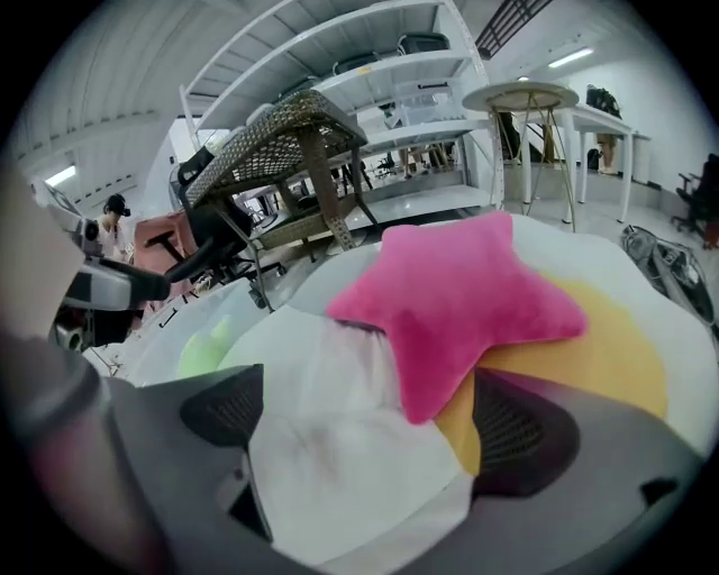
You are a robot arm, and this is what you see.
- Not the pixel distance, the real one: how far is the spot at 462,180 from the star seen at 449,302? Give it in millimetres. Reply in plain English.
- It comes to 1659 mm.
